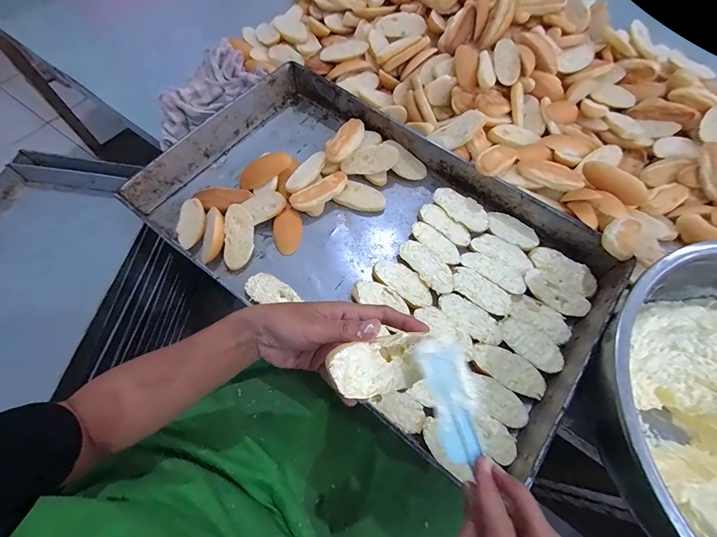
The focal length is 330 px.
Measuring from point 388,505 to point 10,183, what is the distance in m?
1.025

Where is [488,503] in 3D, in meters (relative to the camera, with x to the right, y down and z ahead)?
(0.090, 0.162, 0.229)

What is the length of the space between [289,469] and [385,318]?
239mm

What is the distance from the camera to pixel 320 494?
15.81 inches

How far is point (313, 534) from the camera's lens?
1.093 ft

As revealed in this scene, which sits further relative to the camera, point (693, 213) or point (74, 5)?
point (74, 5)

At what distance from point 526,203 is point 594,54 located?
0.409m

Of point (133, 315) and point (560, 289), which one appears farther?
point (133, 315)

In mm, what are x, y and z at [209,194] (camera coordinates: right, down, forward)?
(-233, -116, 520)

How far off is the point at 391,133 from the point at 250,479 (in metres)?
0.512

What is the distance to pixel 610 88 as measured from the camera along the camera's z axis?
621 millimetres

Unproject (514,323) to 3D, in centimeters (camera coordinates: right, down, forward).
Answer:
(20.4, 7.2, 43.5)

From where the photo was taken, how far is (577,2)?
0.625m

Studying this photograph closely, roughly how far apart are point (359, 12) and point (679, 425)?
2.729ft

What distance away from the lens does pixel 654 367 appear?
36.9cm

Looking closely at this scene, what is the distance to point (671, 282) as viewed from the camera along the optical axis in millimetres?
410

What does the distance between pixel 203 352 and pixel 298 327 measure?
3.82 inches

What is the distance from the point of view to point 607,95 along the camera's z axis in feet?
2.048

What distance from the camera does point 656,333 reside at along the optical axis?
1.276 feet

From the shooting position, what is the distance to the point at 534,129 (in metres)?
0.572

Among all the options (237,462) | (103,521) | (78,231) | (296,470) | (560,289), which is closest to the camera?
(103,521)

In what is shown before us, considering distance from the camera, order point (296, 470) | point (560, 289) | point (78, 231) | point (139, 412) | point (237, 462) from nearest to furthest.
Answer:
point (139, 412)
point (237, 462)
point (296, 470)
point (560, 289)
point (78, 231)

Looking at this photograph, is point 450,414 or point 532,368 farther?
point 532,368
